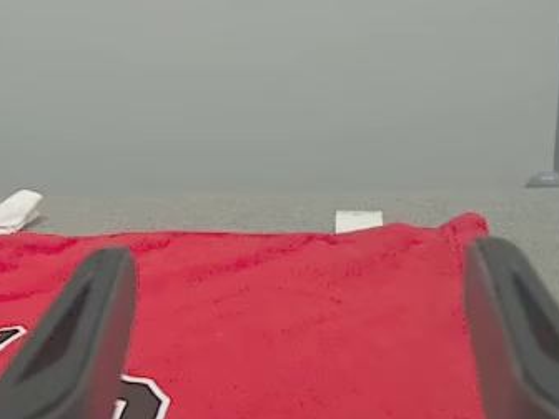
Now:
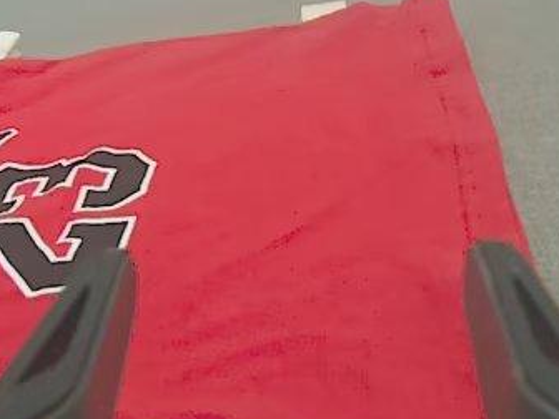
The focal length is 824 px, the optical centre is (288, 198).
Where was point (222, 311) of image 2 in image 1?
out of view
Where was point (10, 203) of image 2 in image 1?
out of view
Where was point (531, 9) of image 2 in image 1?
out of view
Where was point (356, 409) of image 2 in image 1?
out of view
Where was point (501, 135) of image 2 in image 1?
out of view
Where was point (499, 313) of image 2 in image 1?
on the gripper
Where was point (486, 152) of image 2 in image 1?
out of view
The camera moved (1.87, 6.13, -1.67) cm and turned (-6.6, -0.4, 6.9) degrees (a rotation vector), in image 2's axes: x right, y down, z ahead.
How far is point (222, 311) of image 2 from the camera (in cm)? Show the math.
Same point in image 1: out of view, so can't triangulate
Estimated depth: about 26.5 cm
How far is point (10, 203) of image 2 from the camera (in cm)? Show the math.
Same point in image 1: out of view, so can't triangulate
Estimated depth: about 34.1 cm
